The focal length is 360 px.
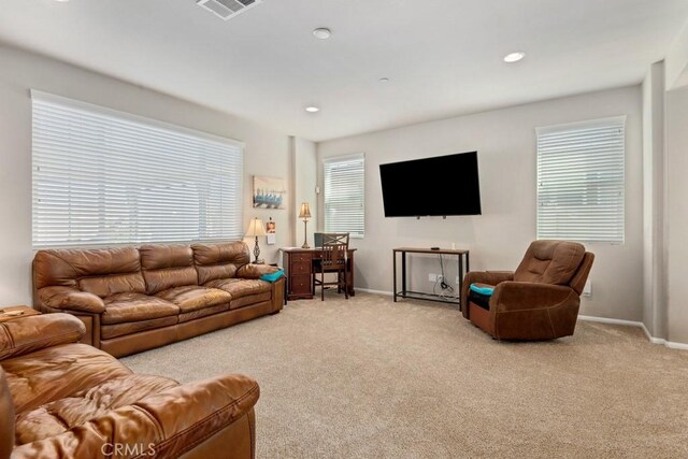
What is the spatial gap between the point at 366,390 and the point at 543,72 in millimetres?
3502

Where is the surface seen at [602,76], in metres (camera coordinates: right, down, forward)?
(2.73, -1.61, 3.74)

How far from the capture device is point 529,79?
12.4 ft

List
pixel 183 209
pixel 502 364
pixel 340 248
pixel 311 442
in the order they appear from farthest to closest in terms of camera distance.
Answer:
pixel 340 248 > pixel 183 209 > pixel 502 364 > pixel 311 442

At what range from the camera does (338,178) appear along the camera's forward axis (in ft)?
20.9

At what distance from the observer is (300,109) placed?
186 inches

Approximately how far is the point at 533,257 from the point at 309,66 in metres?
3.20

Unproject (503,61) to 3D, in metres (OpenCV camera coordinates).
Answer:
(1.51, -1.59, 3.37)

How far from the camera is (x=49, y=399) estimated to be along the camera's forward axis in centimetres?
155

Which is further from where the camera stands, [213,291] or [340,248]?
[340,248]

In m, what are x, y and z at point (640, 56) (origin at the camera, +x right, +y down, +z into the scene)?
(2.75, -1.60, 3.29)

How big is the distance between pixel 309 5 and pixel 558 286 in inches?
129

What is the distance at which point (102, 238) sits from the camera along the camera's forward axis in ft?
12.5

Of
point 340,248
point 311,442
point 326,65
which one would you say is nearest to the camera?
point 311,442

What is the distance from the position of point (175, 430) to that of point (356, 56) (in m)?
3.17

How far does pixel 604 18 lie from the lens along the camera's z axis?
2691 millimetres

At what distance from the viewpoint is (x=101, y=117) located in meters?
3.79

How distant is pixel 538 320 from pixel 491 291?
0.48 meters

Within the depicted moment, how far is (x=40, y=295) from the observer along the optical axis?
10.0 feet

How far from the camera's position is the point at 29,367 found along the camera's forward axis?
68.6 inches

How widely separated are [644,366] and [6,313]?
199 inches

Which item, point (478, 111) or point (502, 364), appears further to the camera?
point (478, 111)

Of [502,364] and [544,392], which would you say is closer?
[544,392]
